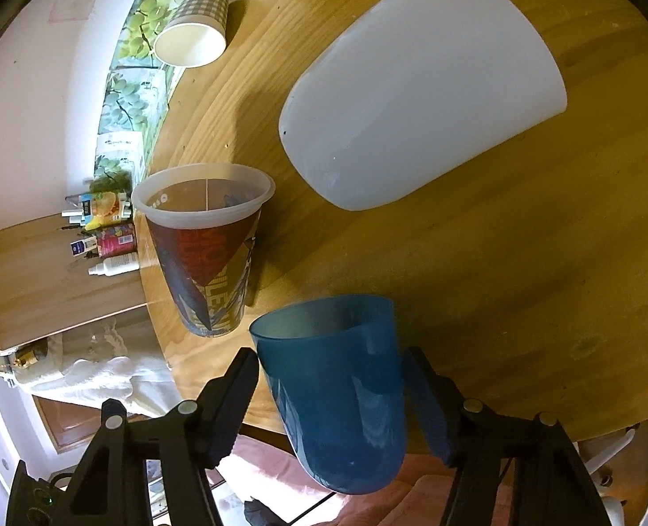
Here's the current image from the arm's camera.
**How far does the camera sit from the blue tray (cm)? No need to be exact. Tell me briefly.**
This photo doesn't show any blue tray.

**distance from camera to the point at [280, 211] (cm)? No need to be exact. Tell me briefly.**
17 cm from the camera.

**Which lies at the greater depth: the point at [143, 135] or the blue translucent cup? Tell me briefly.**
The point at [143, 135] lies farther out.

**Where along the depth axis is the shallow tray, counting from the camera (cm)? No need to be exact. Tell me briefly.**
I can't see the shallow tray here.

**At what distance from the camera does the point at [181, 292] appear (cm)? No need to be exact. Tell me briefly.**
The depth is 16 cm.

